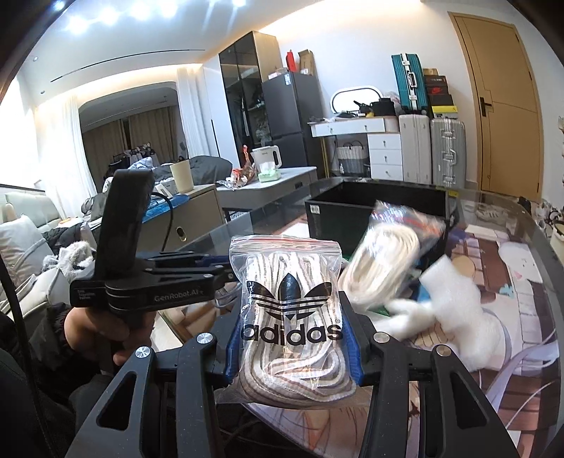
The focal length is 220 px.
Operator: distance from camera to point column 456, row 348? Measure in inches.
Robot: 4.9in
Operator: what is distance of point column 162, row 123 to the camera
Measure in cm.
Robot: 389.0cm
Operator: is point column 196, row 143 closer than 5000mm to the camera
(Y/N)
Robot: Y
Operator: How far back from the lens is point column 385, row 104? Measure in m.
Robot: 1.641m
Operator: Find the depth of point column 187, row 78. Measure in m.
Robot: 2.594m
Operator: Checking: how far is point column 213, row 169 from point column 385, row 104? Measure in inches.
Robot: 71.1in
